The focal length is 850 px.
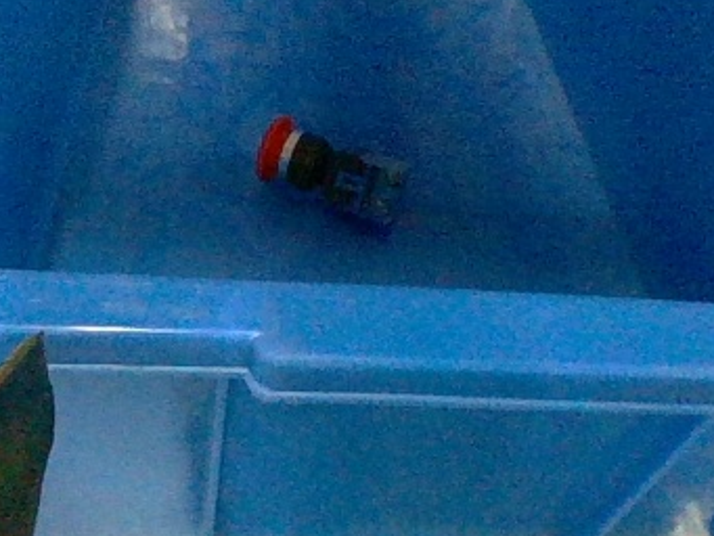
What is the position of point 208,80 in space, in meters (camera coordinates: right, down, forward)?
(-0.093, -0.118, 0.529)

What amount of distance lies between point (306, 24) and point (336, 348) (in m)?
0.437

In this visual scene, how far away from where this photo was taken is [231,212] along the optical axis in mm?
457

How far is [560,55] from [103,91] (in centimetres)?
30.2

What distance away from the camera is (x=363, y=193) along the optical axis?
1.463 feet

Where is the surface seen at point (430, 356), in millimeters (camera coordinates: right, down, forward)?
(16, 20, 193)

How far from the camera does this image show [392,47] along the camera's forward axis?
0.579 m

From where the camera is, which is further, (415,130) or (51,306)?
(415,130)

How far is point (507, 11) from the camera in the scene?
626 mm

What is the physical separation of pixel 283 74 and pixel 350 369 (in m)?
0.388

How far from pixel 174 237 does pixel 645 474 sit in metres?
0.263

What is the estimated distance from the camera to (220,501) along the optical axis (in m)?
0.276

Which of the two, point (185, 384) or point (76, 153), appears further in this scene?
point (76, 153)

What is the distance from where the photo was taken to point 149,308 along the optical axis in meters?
0.190

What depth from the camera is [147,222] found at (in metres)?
0.443

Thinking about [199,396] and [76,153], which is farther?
[76,153]

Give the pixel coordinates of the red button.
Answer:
(331, 172)

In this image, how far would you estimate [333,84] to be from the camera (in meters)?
0.544
